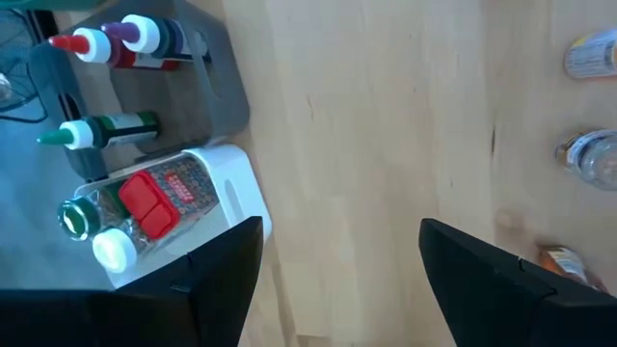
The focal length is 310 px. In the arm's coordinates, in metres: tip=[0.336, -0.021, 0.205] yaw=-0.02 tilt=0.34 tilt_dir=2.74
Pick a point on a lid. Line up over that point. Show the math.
Lid: pixel (114, 250)
Going straight down, the gripper lands at: (390, 150)
Gap right in the image ≈ -0.251 m
Gap up in the image ≈ -0.094 m
Image right, in the arm's axes = (cos(yaw), sin(yaw)) = (cos(-0.02), sin(-0.02)) = (1.000, -0.020)
Image up, in the arm's axes = (-sin(yaw), cos(yaw)) = (0.020, 1.000)
Move = gap right × image right + gap up × image up = -0.251 × (1.000, -0.020) + (-0.094) × (0.020, 1.000) = (-0.253, -0.089) m
Goal = tip + move = (0.336, -0.021) + (-0.253, -0.089) = (0.083, -0.110) m
Length of the move = √((-0.253)² + (-0.089)²) = 0.268 m
Lined up already (within 0.02 m)? 0.268 ≥ 0.02, so no
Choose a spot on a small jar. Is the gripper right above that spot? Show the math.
Small jar: pixel (585, 152)
Going straight down, the gripper lands at: (390, 150)
Gap right in the image ≈ 0.141 m
Gap up in the image ≈ 0.010 m
Image right, in the arm's axes = (cos(yaw), sin(yaw)) = (cos(-0.02), sin(-0.02)) = (1.000, -0.020)
Image up, in the arm's axes = (-sin(yaw), cos(yaw)) = (0.020, 1.000)
Move = gap right × image right + gap up × image up = 0.141 × (1.000, -0.020) + 0.010 × (0.020, 1.000) = (0.141, 0.007) m
Goal = tip + move = (0.336, -0.021) + (0.141, 0.007) = (0.477, -0.014) m
Length of the move = √(0.141² + 0.007²) = 0.141 m
Lined up (within 0.02 m)? 0.141 ≥ 0.02, so no
